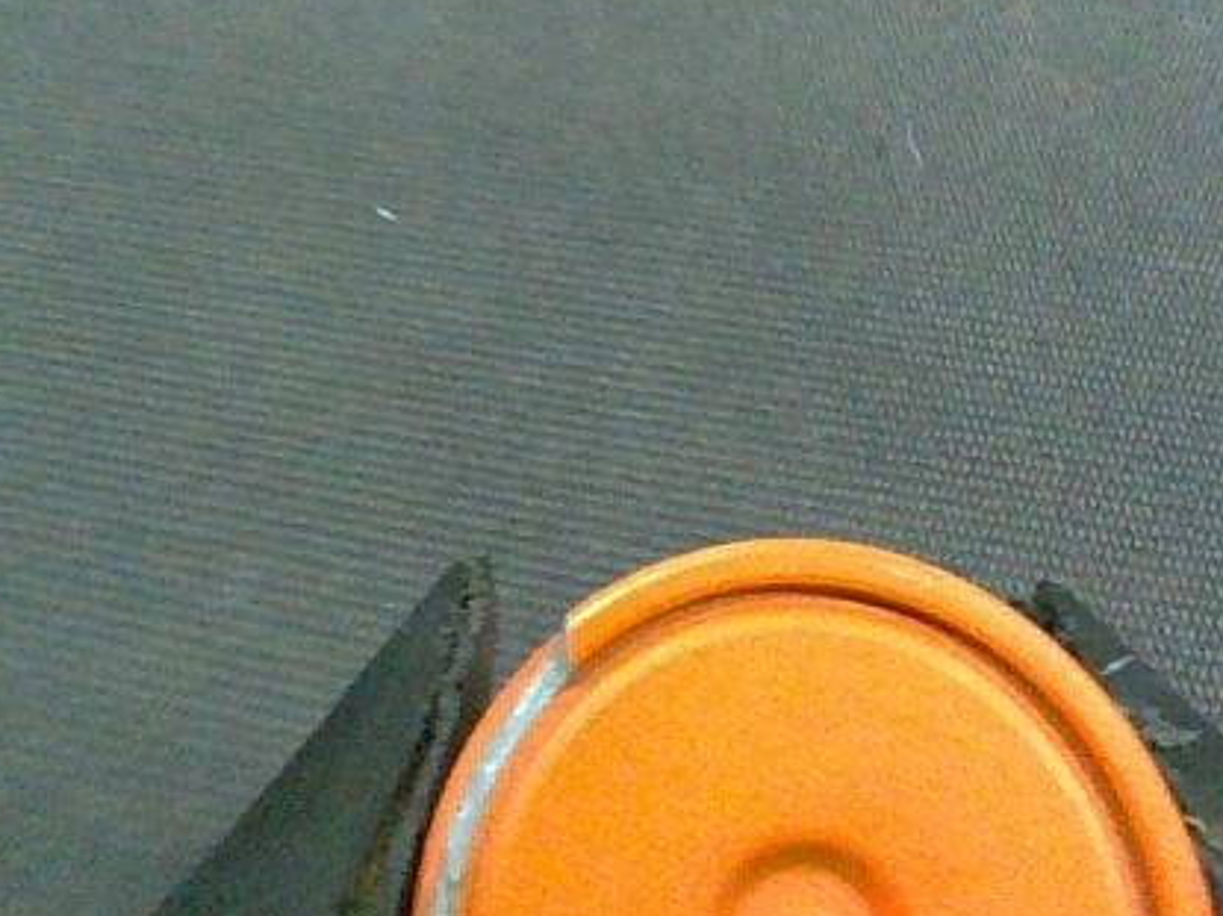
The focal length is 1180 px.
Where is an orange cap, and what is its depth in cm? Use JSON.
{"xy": [785, 758], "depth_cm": 6.9}
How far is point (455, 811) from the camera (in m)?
0.069
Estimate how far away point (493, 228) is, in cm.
20.2
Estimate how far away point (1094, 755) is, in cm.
6.8
